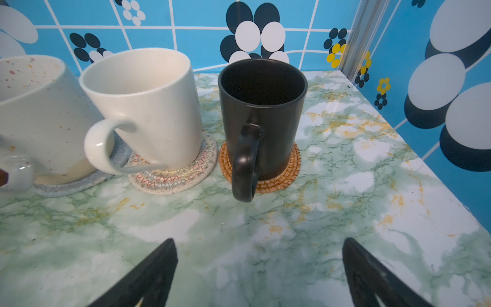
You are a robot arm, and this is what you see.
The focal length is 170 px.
In 3D, how far are the fingertips from the speckled cream cup at (52, 119)?
[A] 133 millimetres [B] 193 millimetres
B
How far is the grey woven coaster at (121, 150) displaced sideways from the gripper fingers?
[A] 173 millimetres left [B] 173 millimetres right
A
Please say if the tan rattan coaster at (268, 186) is on the left or right of the tool.
[A] right [B] left
A
Forward gap along the gripper's pointing direction between gripper tips and the grey woven coaster at (121, 150)?
[A] 199 millimetres [B] 132 millimetres
B
